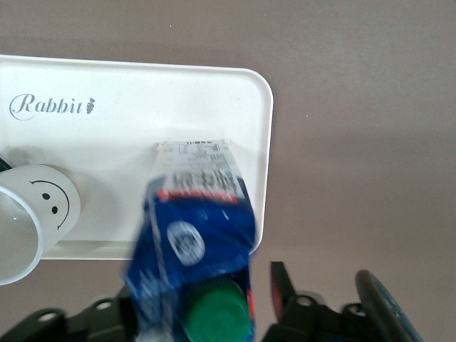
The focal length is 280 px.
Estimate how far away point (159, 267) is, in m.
0.112
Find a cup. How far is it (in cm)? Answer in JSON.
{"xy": [40, 202], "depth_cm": 24.4}
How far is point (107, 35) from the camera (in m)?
0.278
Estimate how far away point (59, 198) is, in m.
0.272
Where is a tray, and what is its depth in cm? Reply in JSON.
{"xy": [92, 119], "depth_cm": 29.2}
